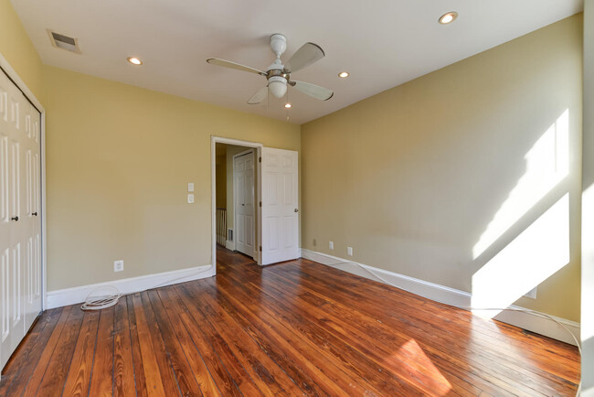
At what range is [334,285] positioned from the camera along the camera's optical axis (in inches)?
127

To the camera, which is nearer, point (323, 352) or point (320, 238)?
point (323, 352)

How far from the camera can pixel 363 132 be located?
359 cm

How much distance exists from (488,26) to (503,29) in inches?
6.3

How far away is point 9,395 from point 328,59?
352 centimetres

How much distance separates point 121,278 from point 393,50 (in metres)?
3.99

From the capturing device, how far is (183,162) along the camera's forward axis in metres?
3.41

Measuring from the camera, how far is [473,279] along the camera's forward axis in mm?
2461

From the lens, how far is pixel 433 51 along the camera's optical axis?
236cm

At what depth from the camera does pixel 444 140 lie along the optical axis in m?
2.68

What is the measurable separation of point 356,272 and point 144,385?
2851mm

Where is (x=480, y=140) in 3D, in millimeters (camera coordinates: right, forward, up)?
(1841, 2408, 583)

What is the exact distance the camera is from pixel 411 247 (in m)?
2.99

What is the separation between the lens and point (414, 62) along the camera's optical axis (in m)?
2.55

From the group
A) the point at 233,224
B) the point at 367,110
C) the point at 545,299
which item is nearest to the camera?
the point at 545,299

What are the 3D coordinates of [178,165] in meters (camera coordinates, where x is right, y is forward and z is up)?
(-1.67, 3.38, 0.47)

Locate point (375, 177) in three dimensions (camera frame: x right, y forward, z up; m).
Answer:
(1.12, 3.43, 0.29)

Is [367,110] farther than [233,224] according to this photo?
No

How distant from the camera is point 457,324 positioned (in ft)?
7.39

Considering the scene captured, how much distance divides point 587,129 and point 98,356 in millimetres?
3338

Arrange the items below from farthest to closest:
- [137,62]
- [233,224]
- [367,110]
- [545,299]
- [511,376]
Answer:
[233,224] → [367,110] → [137,62] → [545,299] → [511,376]

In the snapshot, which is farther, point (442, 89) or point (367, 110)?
point (367, 110)

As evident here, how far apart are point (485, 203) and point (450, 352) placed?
1.43 metres
